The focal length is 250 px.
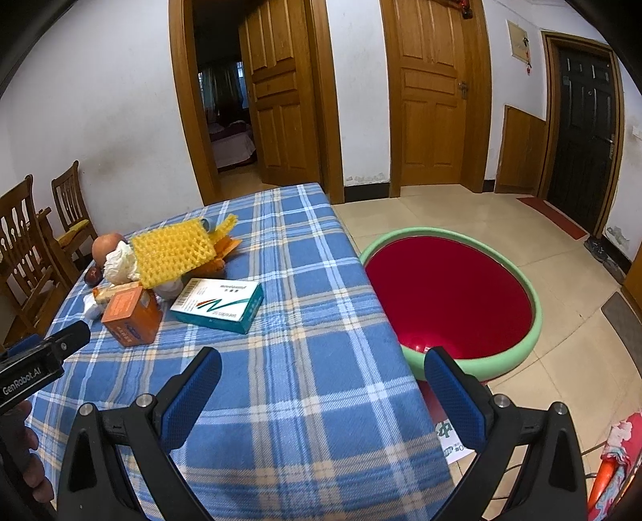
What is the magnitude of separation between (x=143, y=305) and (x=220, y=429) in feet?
0.483

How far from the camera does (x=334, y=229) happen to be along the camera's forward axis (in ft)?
1.070

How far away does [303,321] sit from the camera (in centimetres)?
21.5

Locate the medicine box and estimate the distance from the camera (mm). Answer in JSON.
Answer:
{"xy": [218, 304], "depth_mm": 214}

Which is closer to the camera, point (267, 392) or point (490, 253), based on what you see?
point (267, 392)

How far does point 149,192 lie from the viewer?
134.7cm

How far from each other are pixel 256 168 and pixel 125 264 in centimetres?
300.0

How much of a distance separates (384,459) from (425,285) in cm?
31.8

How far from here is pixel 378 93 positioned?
4.050ft

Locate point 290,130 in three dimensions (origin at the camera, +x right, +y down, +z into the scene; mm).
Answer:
(-249, -1178, 1687)

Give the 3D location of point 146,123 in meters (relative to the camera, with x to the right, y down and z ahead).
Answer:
(-1.128, -1.000, 1.039)

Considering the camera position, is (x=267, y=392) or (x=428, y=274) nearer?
(x=267, y=392)

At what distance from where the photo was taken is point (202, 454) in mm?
126

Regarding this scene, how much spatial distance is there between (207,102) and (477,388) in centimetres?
448.6

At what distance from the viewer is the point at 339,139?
55.60 inches

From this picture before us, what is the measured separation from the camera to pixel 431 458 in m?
0.114

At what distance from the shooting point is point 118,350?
0.197 metres

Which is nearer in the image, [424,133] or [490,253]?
[490,253]
